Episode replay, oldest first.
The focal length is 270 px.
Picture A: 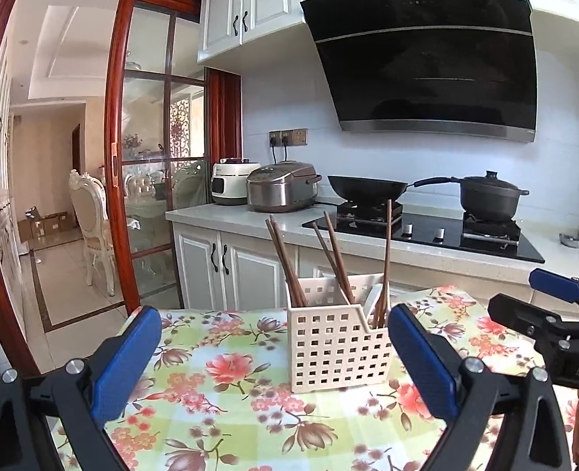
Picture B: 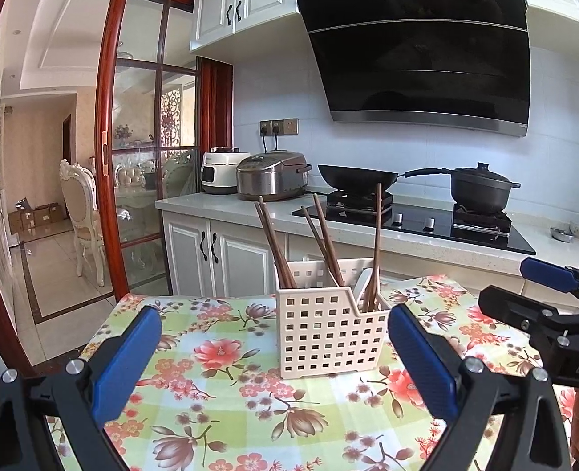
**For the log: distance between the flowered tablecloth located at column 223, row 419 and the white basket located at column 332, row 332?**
6.9 inches

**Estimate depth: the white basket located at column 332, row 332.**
12.8 inches

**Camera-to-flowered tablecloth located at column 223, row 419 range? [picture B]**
10.7 inches

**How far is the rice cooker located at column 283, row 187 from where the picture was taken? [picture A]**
46.0 inches

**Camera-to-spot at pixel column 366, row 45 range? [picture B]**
33.9 inches

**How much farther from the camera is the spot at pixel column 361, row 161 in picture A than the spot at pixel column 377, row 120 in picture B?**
7.2 inches

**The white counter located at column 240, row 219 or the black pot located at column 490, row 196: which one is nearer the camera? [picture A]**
the black pot

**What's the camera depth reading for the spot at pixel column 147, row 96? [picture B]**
48.8 inches

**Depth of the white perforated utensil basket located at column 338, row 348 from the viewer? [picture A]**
12.7 inches

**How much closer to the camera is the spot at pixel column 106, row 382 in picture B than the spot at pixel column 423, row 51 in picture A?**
27.3 inches

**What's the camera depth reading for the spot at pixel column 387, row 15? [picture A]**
28.3 inches

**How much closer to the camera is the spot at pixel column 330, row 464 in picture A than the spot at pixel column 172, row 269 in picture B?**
44.8 inches

